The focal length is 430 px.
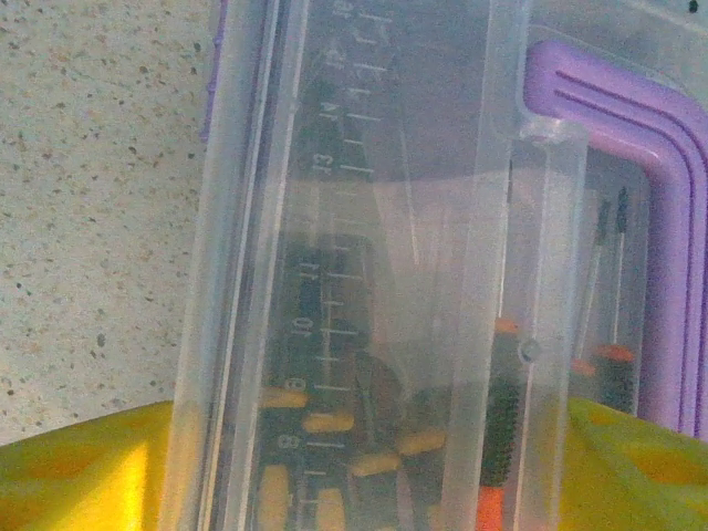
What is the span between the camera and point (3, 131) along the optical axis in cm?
18.6

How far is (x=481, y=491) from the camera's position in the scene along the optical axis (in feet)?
0.274

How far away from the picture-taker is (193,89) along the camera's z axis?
20.0 cm

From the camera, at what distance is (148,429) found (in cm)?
7.5

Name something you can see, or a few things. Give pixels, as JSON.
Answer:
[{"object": "screwdrivers", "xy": [505, 431]}, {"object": "purple handle", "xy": [654, 199]}]

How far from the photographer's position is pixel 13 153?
0.186 metres

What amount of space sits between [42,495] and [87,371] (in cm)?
15.0

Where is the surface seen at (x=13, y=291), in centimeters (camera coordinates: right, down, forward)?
(-14.7, 1.1, 18.4)

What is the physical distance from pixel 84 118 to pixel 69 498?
0.611 ft

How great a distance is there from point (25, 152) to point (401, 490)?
0.207 m

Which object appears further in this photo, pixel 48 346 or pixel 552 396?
pixel 48 346

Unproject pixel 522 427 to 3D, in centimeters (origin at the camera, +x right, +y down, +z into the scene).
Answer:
(3.4, 3.3, 8.7)

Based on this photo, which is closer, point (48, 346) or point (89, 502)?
point (89, 502)

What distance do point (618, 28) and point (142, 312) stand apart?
0.963ft

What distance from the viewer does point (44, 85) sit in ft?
0.623

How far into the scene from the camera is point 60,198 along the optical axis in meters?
0.188

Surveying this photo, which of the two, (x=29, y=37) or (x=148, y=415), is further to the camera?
(x=29, y=37)

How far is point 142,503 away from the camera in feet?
0.232
